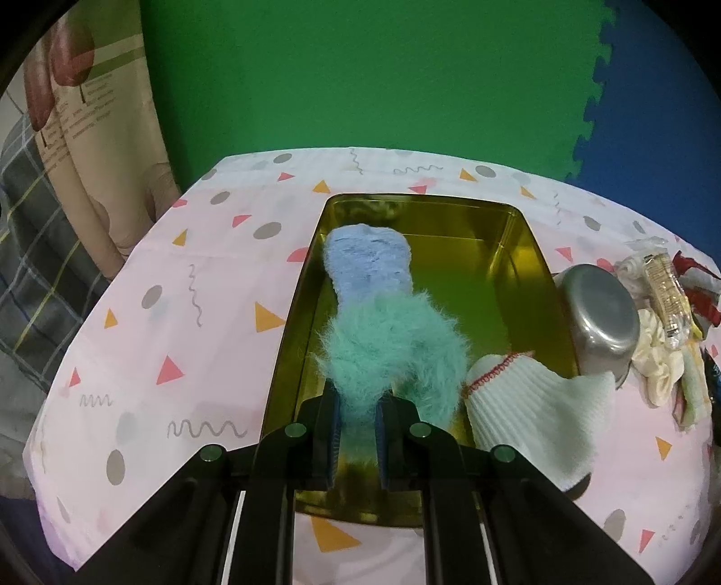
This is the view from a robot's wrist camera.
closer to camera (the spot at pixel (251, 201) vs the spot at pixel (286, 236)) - The spot at pixel (286, 236).
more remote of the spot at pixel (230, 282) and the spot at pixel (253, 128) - The spot at pixel (253, 128).
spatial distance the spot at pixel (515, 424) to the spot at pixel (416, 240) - 18.7 centimetres.
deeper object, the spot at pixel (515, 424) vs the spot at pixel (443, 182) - The spot at pixel (443, 182).
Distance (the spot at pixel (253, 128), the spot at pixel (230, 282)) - 34.2 centimetres.
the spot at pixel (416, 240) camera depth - 25.7 centimetres.
